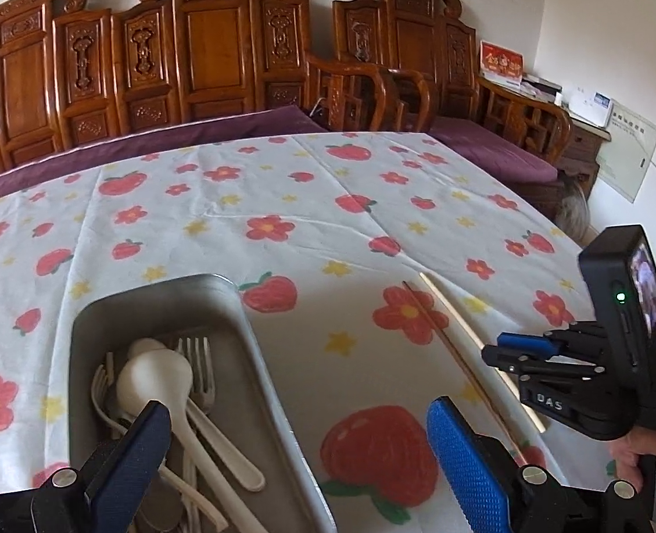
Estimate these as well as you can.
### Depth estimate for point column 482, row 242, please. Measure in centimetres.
roughly 42.4 cm

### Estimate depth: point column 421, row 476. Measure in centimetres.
roughly 19.6 cm

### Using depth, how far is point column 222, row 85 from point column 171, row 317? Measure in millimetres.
roughly 1113 mm

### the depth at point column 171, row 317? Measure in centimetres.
roughly 25.3 cm

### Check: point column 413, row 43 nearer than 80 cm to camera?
no

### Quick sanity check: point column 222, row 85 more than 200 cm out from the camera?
no

